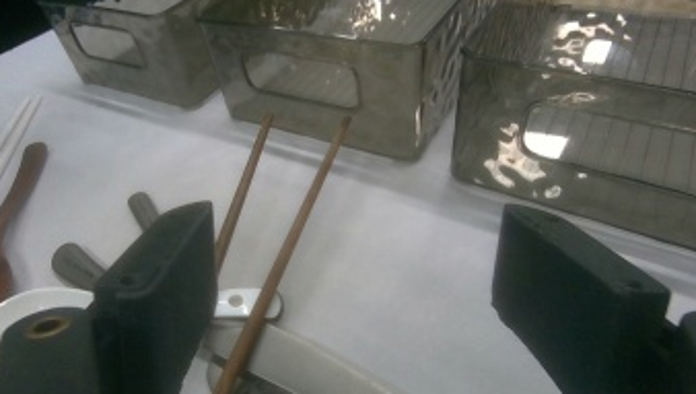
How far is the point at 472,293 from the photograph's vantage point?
20.8cm

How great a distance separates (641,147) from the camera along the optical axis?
0.631ft

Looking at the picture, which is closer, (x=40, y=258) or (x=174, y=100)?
(x=40, y=258)

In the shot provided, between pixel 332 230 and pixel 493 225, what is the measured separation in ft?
0.273

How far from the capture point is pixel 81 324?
2.38 inches

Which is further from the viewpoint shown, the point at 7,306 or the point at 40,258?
the point at 40,258

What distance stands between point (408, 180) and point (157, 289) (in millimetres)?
212

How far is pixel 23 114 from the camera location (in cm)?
36.7

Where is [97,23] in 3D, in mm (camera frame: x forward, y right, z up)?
(327, -191, 132)

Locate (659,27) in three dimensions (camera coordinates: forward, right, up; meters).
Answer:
(0.374, 0.247, 0.134)

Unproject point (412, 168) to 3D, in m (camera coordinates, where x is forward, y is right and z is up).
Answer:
(0.274, 0.038, 0.017)

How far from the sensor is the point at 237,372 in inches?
6.81

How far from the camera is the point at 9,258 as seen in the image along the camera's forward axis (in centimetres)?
24.6

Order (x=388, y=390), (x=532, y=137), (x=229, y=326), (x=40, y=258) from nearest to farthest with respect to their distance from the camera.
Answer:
(x=388, y=390)
(x=229, y=326)
(x=532, y=137)
(x=40, y=258)

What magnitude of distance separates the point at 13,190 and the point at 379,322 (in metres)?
0.261

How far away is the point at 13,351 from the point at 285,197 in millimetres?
212

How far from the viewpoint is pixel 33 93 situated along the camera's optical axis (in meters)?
0.393

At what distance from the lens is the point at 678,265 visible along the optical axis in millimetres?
210

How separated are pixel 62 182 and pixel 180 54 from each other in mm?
122

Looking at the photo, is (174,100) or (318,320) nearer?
(318,320)

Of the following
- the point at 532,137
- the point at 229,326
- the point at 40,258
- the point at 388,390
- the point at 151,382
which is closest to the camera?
the point at 151,382

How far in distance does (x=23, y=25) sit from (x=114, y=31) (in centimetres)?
87.9

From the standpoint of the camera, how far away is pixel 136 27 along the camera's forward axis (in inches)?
12.07
